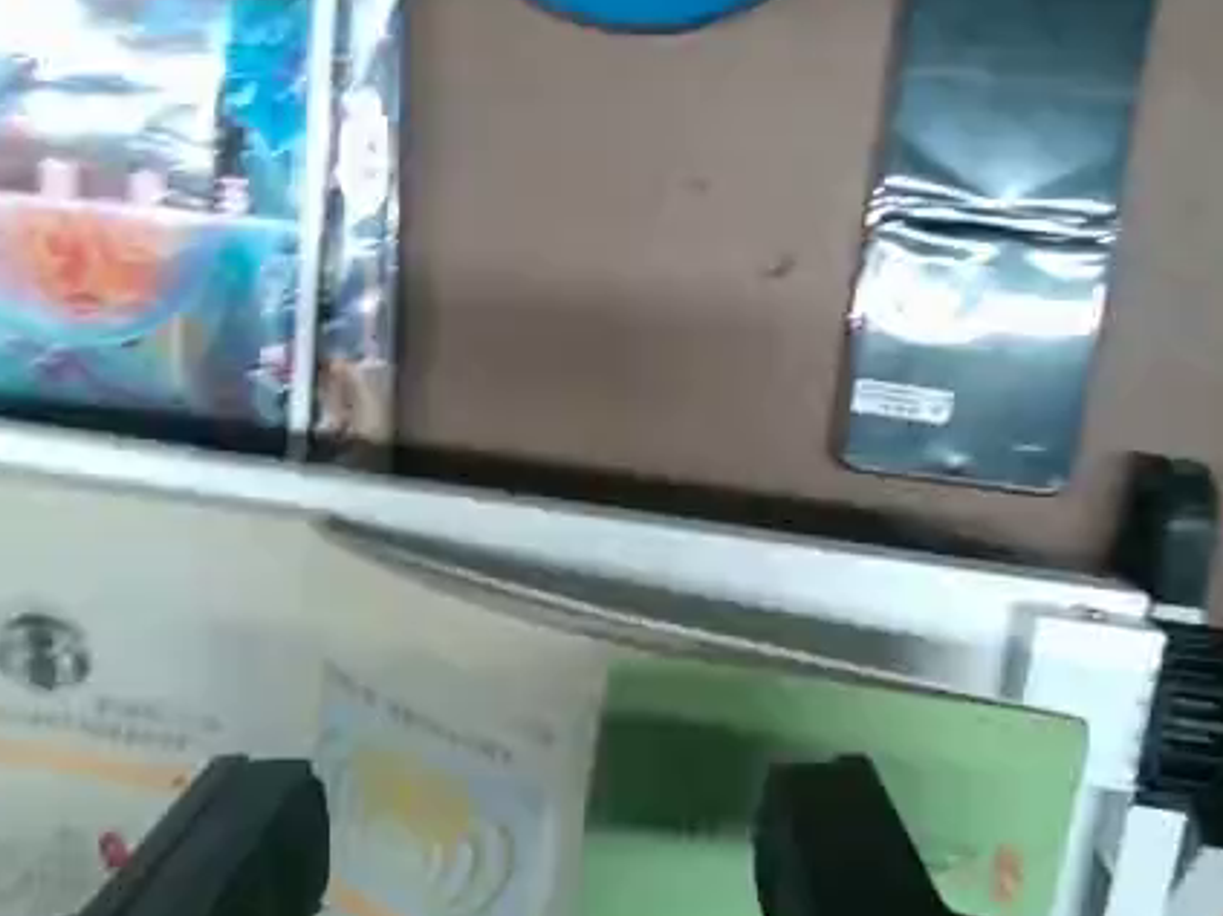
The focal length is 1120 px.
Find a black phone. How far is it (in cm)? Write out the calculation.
Pixel: (1022, 30)
Edges: (875, 190), (1118, 229)
Size in the image = sqrt((1118 - 875)**2 + (229 - 190)**2) = 246 px
True size ~ 7.5 cm
Depth = focal length * true size / size in the image = 1120 * 7.5 / 246 = 34.1 cm
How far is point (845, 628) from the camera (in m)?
0.259
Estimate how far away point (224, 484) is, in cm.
26.9
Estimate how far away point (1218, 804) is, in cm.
24.1
